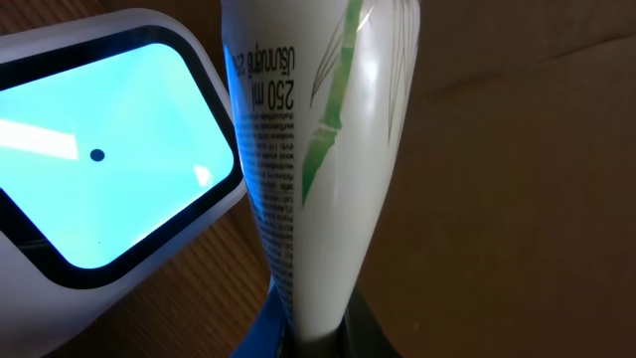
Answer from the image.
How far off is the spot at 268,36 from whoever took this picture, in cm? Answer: 6.0 cm.
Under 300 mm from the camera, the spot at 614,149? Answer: Yes.
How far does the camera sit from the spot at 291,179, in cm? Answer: 6.4 cm.
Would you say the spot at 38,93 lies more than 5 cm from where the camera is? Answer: Yes.
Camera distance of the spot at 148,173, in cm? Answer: 12.1 cm.
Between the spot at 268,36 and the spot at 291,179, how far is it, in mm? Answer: 27 mm.
